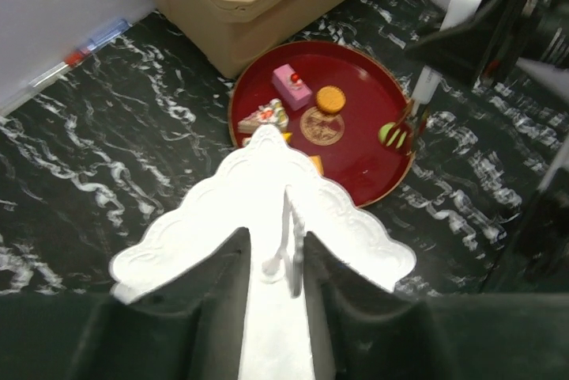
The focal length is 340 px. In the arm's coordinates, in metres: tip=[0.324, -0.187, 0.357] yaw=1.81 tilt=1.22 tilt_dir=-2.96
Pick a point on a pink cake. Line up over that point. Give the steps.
Pink cake: at (294, 91)
Spot straight below the gripper: (238, 287)
Offset right in the image ≈ 0.073 m
Offset up in the image ≈ 0.293 m
Image right, in the arm's axes = (cos(yaw), sin(yaw)) = (cos(1.81), sin(1.81)) = (-0.237, 0.972)
Image up, in the arm's axes = (-sin(yaw), cos(yaw)) = (-0.972, -0.237)
Move = offset right × image right + offset up × image up = 0.073 × (-0.237, 0.972) + 0.293 × (-0.972, -0.237) = (-0.302, 0.002) m
Target = tip + move = (0.324, -0.187) + (-0.302, 0.002) = (0.022, -0.185) m
Distance to move = √((-0.302)² + 0.002²) = 0.302 m
Lined up to begin with (within 0.02 m)? 0.302 ≥ 0.02, so no
